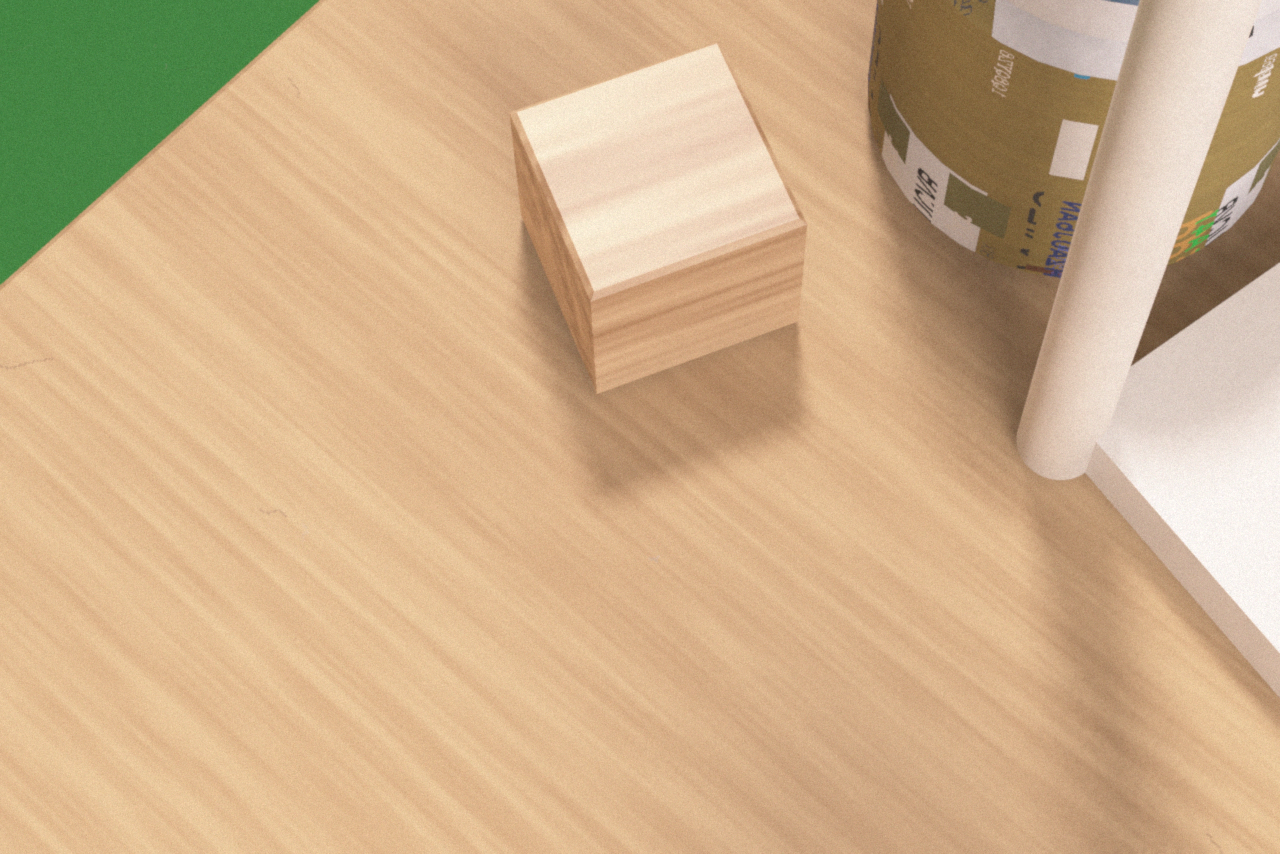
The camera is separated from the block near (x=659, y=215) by 48.6 centimetres.
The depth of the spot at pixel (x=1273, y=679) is 48.9 centimetres.
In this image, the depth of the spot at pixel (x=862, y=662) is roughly 49.6 centimetres.
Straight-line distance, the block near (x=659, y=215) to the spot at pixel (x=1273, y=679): 14.0 centimetres.
